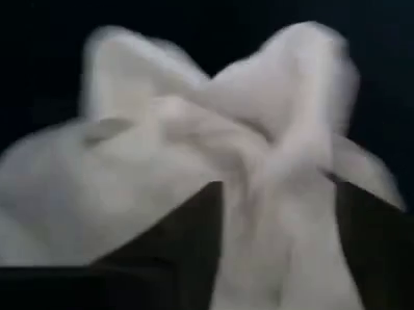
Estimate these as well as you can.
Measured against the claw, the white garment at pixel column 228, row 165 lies left.
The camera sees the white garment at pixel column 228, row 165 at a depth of 142 mm.
